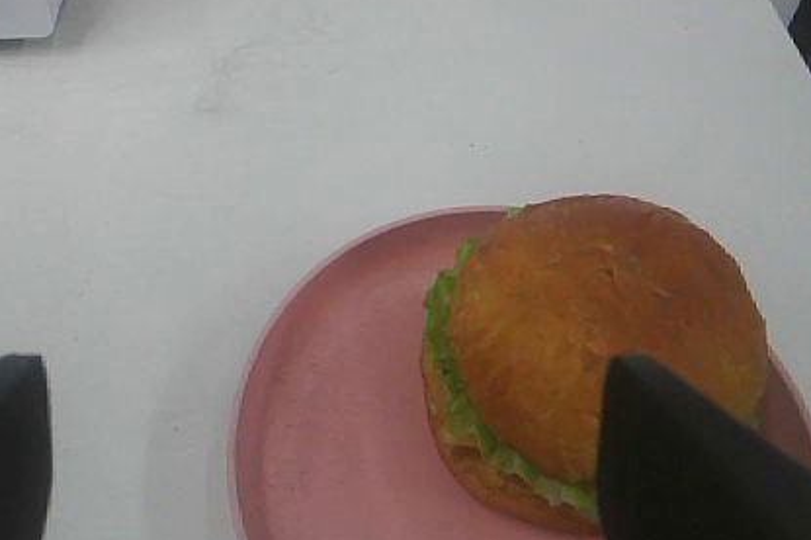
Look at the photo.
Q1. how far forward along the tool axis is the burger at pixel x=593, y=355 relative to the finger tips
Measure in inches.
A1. 5.9 inches

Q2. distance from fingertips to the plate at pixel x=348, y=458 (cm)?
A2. 26.0 centimeters

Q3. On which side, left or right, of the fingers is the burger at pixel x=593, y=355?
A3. right

